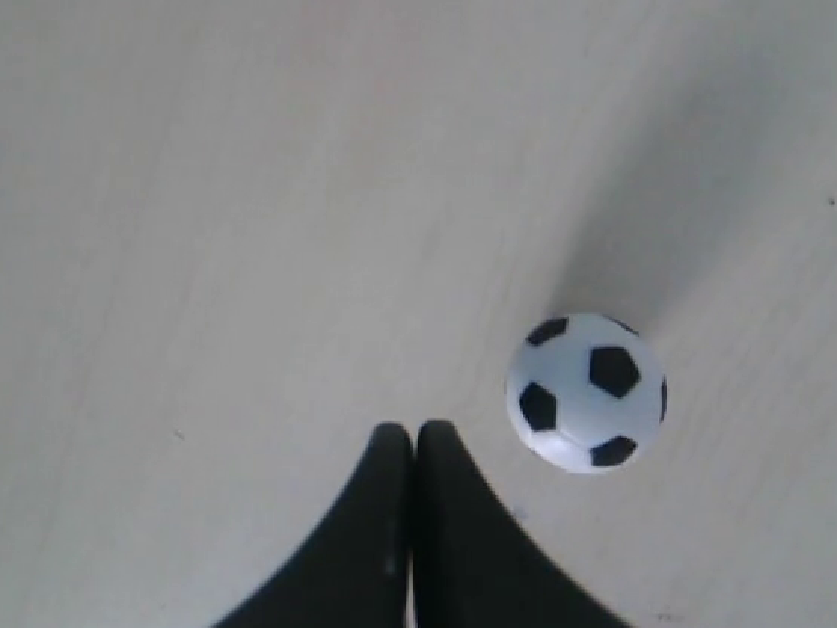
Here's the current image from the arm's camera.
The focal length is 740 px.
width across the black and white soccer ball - 3 cm.
